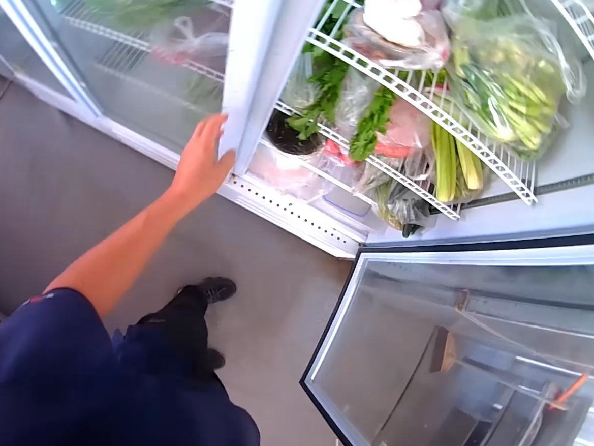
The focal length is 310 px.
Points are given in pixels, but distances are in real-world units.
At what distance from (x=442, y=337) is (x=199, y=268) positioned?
54.24 inches

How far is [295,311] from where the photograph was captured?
1503 mm

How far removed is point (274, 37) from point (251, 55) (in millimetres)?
47

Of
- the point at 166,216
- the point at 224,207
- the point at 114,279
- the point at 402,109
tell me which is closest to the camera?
the point at 114,279

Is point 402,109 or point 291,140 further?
point 291,140

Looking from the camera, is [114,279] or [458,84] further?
[458,84]

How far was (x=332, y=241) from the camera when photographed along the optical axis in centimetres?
124.1

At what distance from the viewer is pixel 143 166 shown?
1.322 m

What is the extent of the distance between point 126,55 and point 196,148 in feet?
1.936

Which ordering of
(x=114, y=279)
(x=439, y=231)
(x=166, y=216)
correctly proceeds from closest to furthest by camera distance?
(x=114, y=279), (x=166, y=216), (x=439, y=231)

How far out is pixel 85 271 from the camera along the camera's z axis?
0.310 metres

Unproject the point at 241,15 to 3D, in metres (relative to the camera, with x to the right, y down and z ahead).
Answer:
(-0.056, -0.236, 0.295)

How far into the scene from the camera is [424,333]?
1.501 m

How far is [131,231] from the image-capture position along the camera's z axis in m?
0.355

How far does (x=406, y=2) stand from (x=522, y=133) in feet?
0.889

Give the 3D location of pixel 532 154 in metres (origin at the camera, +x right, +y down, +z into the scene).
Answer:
(0.433, -0.116, 0.438)

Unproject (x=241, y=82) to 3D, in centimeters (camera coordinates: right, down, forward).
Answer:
(-8.2, -22.0, 45.0)

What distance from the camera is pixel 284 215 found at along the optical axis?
3.932 feet

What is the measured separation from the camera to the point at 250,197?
45.28 inches

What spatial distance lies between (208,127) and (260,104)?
136 millimetres

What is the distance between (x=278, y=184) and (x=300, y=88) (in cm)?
42.7

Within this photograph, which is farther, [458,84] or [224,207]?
[224,207]

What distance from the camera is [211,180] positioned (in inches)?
17.38
